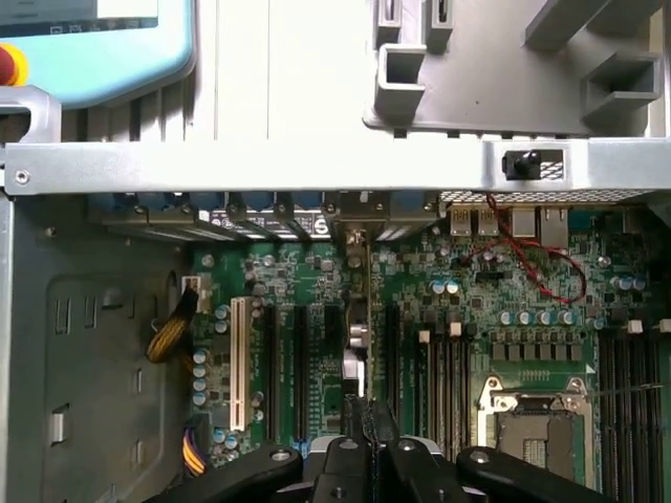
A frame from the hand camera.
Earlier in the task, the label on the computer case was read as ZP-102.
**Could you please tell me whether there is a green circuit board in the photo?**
Yes, there is a green circuit board in view.

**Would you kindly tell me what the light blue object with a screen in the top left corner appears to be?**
It appears to be a handheld control pendant.

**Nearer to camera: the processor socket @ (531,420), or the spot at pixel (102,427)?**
spot at pixel (102,427)

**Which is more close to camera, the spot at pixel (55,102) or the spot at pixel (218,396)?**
spot at pixel (55,102)

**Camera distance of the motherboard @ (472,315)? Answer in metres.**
0.279

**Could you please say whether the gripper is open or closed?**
It looks closed.

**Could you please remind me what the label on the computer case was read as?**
The label on the computer case was read as ZP-102.

